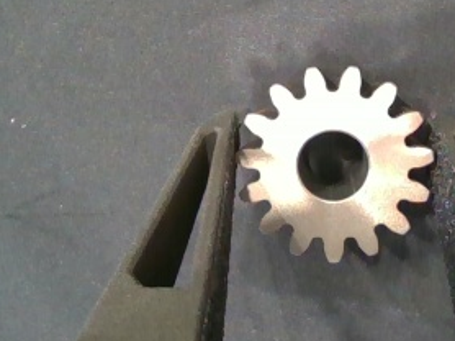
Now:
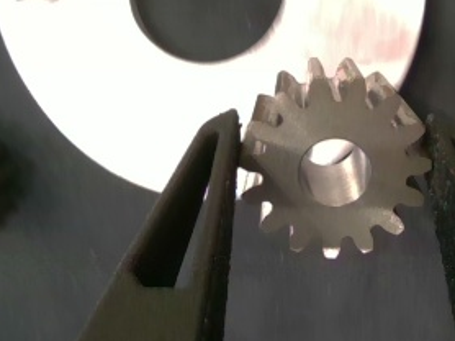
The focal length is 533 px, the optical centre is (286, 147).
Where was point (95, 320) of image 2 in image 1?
on the gripper
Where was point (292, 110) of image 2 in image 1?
moved
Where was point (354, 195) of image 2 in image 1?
moved
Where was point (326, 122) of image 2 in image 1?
moved
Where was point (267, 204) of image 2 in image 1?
on the gripper
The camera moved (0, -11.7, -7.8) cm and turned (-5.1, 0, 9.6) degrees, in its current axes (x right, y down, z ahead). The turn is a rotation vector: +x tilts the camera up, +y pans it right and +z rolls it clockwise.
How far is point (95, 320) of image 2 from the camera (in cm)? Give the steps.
Match in image 1: it moves with the camera, so can't triangulate
Depth by eye ≈ 7.0 cm
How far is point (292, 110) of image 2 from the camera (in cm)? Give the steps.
Match in image 1: it moved, so can't triangulate
Depth by eye ≈ 10.9 cm
